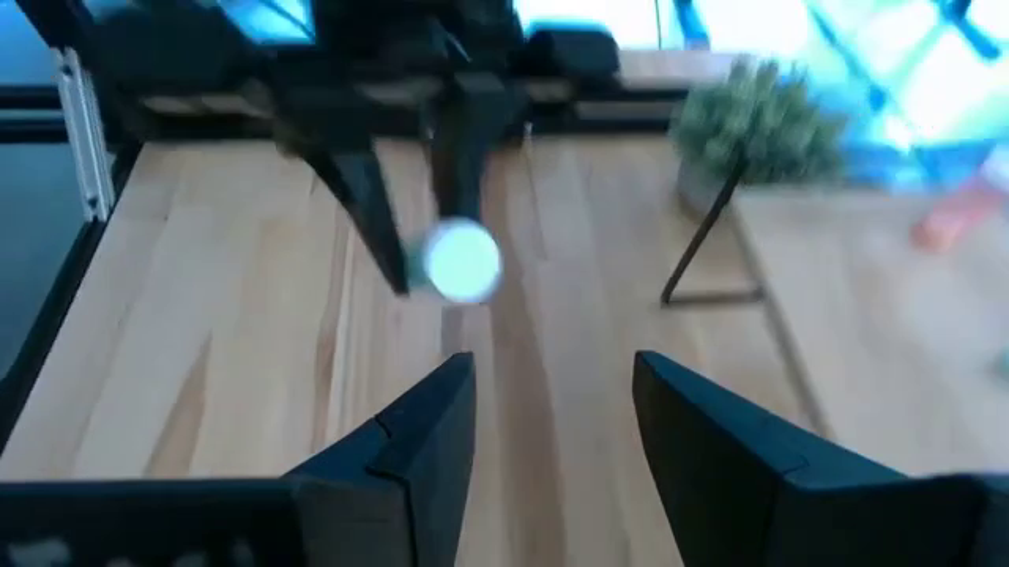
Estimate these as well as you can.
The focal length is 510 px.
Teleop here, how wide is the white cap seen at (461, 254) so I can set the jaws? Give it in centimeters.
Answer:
2.4
